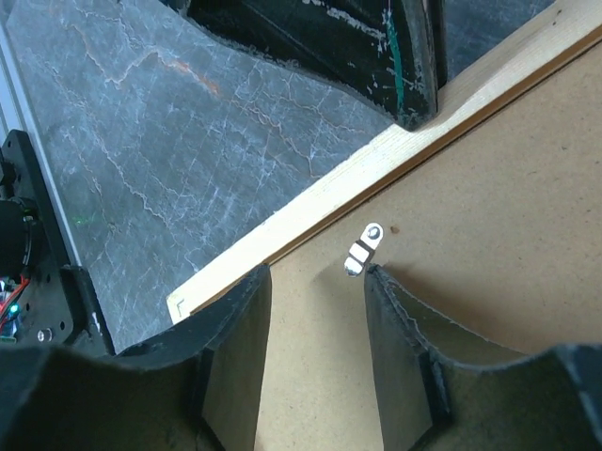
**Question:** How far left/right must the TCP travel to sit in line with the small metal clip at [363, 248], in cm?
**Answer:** 1.8 centimeters right.

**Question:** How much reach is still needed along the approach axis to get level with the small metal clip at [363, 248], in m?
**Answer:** 0.011 meters.

